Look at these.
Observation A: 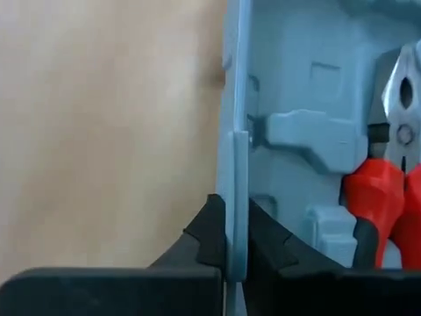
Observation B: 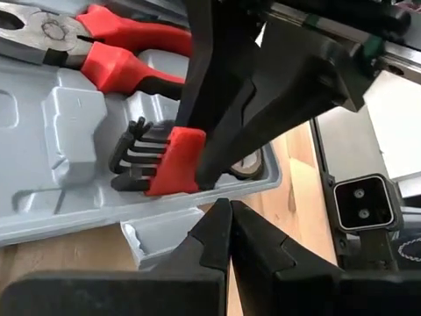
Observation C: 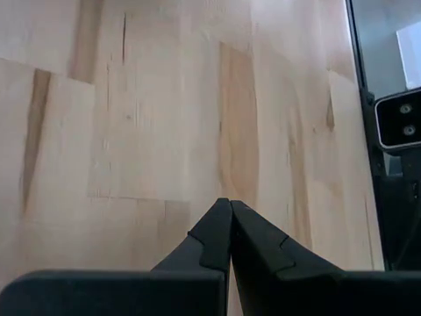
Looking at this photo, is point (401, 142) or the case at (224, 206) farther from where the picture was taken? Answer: point (401, 142)
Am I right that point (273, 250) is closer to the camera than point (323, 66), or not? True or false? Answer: true
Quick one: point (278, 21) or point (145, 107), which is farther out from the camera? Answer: point (278, 21)
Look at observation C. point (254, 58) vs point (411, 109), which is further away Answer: point (411, 109)
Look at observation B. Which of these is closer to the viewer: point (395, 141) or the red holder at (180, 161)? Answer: the red holder at (180, 161)
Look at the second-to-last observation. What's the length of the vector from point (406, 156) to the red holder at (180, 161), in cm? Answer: 335.8 centimeters
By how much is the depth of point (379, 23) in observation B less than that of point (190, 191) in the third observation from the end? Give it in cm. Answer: 2.8 centimeters
